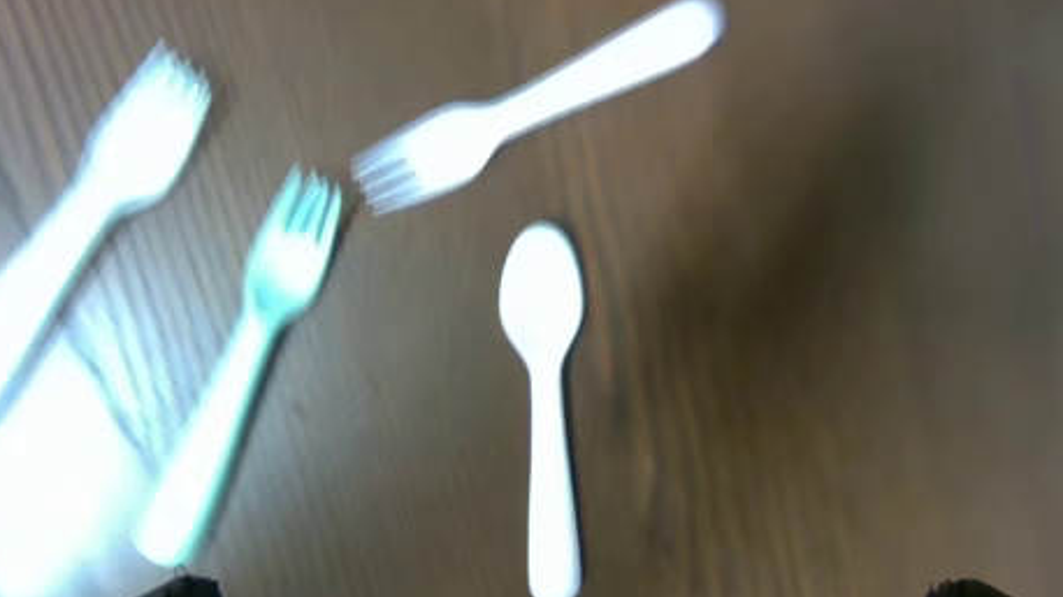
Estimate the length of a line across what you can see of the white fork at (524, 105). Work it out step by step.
Physical size: about 16.6 cm
Edge pixels: (365, 192), (718, 1)
Size in pixels = sqrt((718 - 365)^2 + (192 - 1)^2) = 401 px
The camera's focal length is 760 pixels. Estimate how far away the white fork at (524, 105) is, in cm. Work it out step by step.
Distance from the camera = focal length * physical size / size in pixels = 760 * 16.6 / 401 = 31.5 cm
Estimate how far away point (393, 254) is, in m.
0.299
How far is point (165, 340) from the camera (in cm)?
28.6
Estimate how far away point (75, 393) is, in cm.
28.2
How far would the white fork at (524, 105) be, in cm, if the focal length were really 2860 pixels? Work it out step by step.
Distance from the camera = focal length * physical size / size in pixels = 2860 * 16.6 / 401 = 118.4 cm
